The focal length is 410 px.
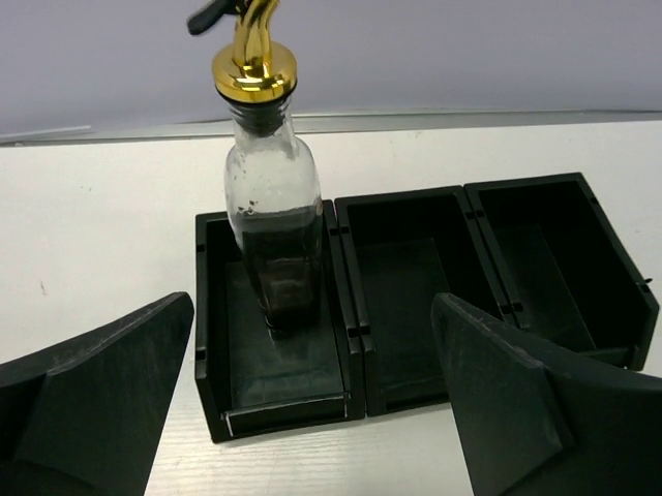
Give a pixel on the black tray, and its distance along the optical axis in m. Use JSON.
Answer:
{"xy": [351, 301], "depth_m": 0.316}

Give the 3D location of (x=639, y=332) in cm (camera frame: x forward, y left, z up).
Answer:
(32.8, -25.7, -6.4)

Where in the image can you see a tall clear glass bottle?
(271,207)

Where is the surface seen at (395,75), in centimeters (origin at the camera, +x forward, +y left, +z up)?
(49.3, -8.4, 21.9)

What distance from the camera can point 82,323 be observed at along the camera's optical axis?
1.248ft

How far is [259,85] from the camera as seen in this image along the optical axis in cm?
16.3

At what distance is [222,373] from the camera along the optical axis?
33.1 centimetres

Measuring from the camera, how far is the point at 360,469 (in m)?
0.326

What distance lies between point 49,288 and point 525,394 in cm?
44.8

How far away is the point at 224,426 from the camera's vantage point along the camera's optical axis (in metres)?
0.304

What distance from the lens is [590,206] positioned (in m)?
0.366

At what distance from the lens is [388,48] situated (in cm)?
45.9

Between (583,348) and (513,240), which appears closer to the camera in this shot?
(583,348)

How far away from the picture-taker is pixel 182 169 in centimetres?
47.4

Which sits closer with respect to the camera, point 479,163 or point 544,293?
point 544,293

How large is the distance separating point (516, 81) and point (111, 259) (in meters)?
0.526

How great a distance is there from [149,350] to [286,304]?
0.219m

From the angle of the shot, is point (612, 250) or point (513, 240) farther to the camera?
point (513, 240)

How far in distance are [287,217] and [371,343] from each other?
0.413 feet
